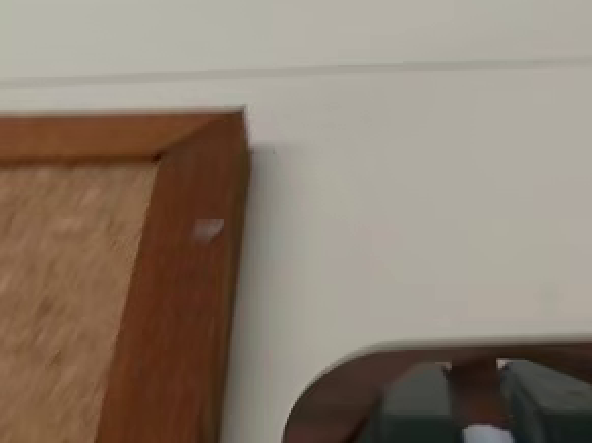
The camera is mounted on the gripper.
[request] How far is the spot at (x=226, y=124) located from the spot at (x=296, y=427), in inches? A rough figure will do.
[reply] 3 inches
[request] How far is the spot at (x=568, y=332) located from the spot at (x=60, y=151), in inches? A rough figure will do.
[reply] 5 inches
[request] How far is the spot at (x=157, y=212) located from the spot at (x=438, y=198), in inches? A rough figure will do.
[reply] 3 inches
[request] From where the camera stands, is the spot at (x=568, y=332) or the spot at (x=285, y=133) closer?
[reply] the spot at (x=568, y=332)
[request] Which one is farther, camera-wise: the spot at (x=438, y=198) or the spot at (x=296, y=427)?
[reply] the spot at (x=438, y=198)
